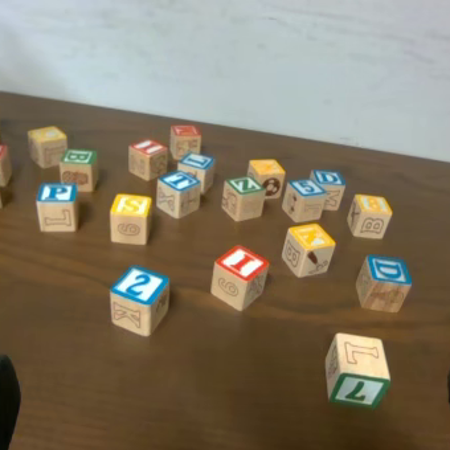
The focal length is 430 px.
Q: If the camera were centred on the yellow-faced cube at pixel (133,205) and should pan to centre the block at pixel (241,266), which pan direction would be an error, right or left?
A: Left
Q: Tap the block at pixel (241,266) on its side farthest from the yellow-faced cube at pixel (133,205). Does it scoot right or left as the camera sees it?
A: Left
